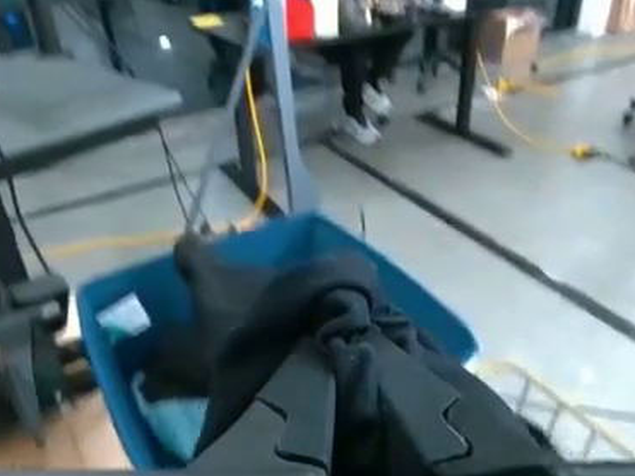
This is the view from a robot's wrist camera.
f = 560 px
How far away does point (146, 19) sit from the point where this was shot?
Close to 3.94 m.
For point (629, 442) and point (7, 461), which is farther from the camera?
Point (629, 442) is further.
Tell me the distance from the camera to point (183, 350).
Maybe 0.53 m.
Check which of point (158, 312) and point (387, 137) is farther from the camera.
Point (387, 137).
Need depth of point (529, 113) from the camera.
Looks like 3.77 m.
What's the 3D distance point (183, 350) to point (7, 461)?
Straight line: 0.21 m.
